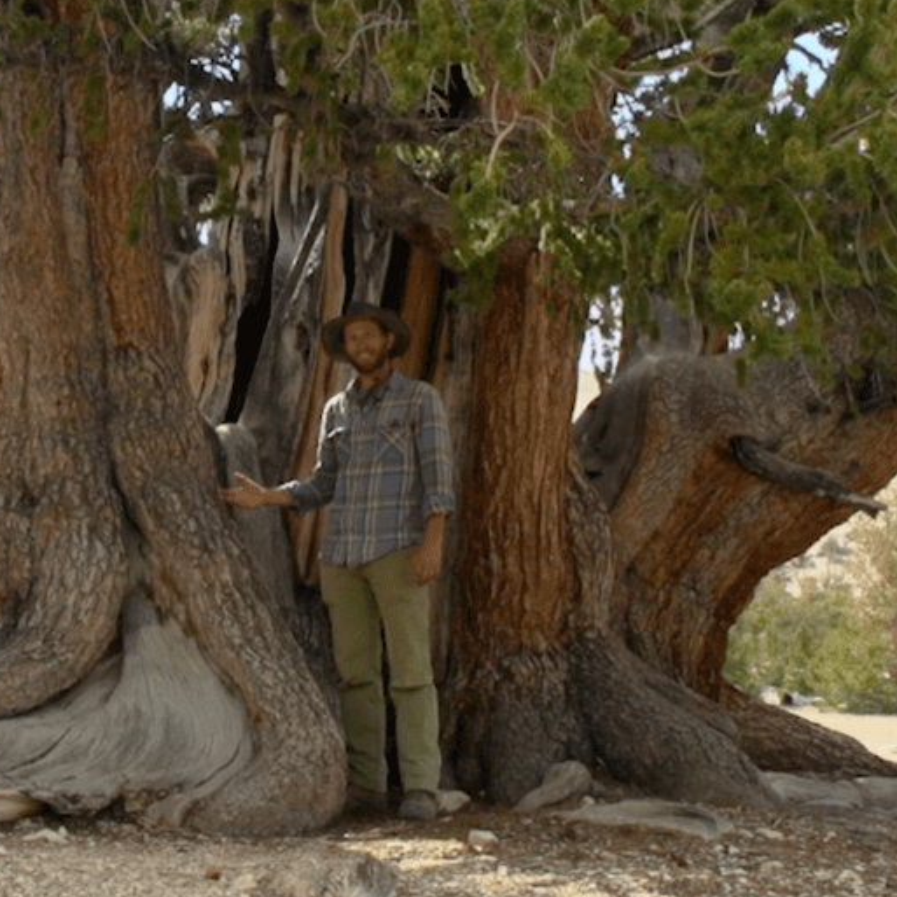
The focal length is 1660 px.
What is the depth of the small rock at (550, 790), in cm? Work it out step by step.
Endpoints: (513, 806), (592, 777)
Physical size ≈ 27.7 cm
Size in the image = √((592 − 513)² + (806 − 777)²) = 84 px
Depth = focal length × physical size ÷ size in the image = 1660 × 27.7 ÷ 84 = 547.4 cm
